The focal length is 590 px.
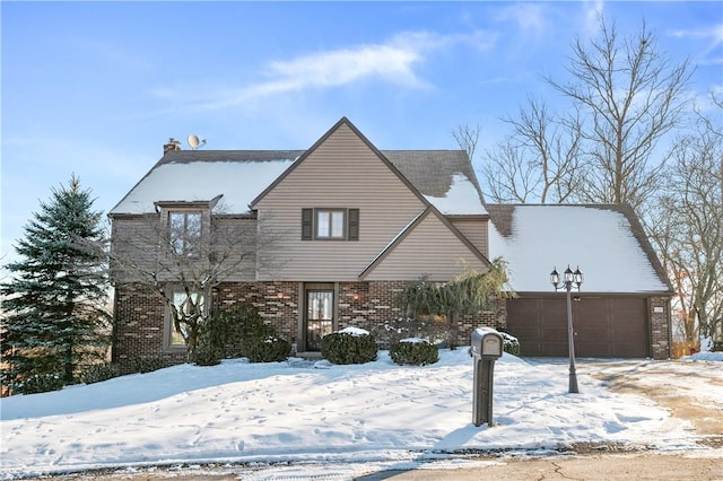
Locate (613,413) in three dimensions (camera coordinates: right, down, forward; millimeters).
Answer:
(4142, 2845, 9703)

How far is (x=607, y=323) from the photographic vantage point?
20.3 meters

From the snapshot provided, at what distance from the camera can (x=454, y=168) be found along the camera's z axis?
2297 cm

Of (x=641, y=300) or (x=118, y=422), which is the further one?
(x=641, y=300)

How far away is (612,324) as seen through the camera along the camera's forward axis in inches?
798

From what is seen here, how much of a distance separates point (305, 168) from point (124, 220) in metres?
6.61

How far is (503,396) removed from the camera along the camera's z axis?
10.9 m

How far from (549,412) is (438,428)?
207 cm

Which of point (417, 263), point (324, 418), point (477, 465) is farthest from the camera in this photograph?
point (417, 263)

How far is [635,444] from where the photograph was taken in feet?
26.4

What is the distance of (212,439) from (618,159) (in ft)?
89.6

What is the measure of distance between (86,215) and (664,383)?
698 inches

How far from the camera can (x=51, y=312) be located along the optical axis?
18641 mm

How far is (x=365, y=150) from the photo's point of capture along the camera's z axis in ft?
65.4

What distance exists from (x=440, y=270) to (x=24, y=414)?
1196cm

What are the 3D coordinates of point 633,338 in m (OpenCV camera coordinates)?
(9.27, 3.34, 20.19)

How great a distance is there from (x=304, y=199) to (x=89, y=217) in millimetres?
7211

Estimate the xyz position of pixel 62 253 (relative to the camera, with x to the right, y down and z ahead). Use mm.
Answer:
(-9685, 421, 19172)

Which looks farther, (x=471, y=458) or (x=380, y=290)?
(x=380, y=290)

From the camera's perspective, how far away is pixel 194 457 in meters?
7.79

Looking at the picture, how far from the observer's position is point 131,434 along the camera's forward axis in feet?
29.0

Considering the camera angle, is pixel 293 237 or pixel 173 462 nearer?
pixel 173 462

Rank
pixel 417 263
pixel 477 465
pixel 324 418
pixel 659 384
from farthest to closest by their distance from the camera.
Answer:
pixel 417 263 > pixel 659 384 > pixel 324 418 > pixel 477 465
